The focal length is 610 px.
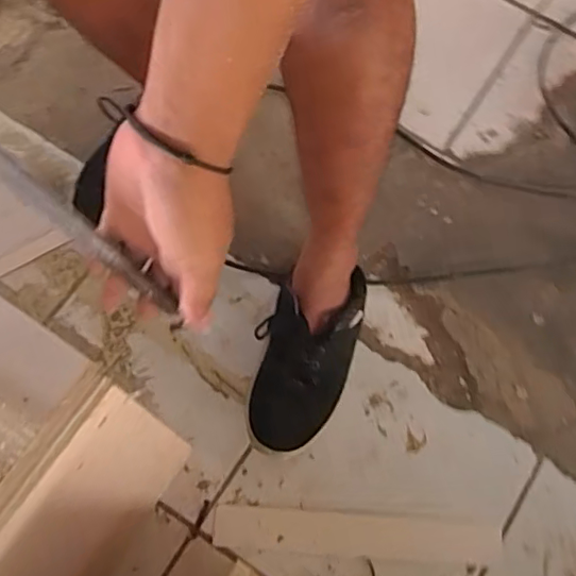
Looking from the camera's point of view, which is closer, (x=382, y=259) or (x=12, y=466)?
(x=12, y=466)

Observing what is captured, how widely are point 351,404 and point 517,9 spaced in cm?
68.5

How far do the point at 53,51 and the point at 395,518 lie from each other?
81.1 centimetres

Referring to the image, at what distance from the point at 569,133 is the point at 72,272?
0.711 m

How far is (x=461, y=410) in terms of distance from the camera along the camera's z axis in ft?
2.499

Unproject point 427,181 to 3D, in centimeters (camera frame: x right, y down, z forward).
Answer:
(19.6, -15.0, 85.9)

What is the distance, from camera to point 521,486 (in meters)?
0.740

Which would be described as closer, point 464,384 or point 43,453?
point 43,453

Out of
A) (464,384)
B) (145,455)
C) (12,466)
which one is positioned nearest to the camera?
(12,466)

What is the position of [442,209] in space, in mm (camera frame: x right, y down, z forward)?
(214, -108, 846)

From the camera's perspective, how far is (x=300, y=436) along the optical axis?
0.709m

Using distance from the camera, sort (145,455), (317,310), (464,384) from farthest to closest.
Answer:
(464,384) > (317,310) > (145,455)

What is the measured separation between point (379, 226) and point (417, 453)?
0.994 feet

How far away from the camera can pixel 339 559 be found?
0.704 meters

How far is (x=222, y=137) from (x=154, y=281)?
0.129 metres

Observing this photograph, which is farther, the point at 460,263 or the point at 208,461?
the point at 460,263

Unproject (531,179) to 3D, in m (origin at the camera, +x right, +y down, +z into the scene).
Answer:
(0.343, -0.153, 0.859)

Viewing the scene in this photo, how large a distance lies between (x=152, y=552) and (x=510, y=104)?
785 millimetres

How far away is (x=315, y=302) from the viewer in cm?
69.8

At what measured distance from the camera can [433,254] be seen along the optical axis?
0.830m

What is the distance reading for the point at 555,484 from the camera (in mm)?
742

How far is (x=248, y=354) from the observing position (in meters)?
0.768

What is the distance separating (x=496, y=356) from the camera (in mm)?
783
